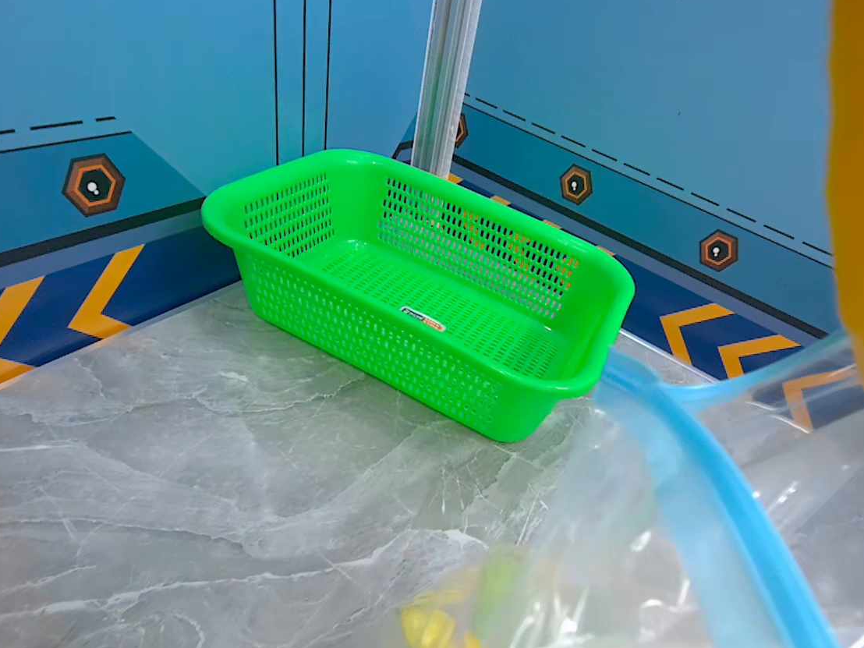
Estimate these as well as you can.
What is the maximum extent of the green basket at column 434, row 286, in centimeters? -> Maybe 36.8 centimetres.
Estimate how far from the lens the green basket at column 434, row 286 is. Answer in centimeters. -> Roughly 62.5 centimetres from the viewpoint.
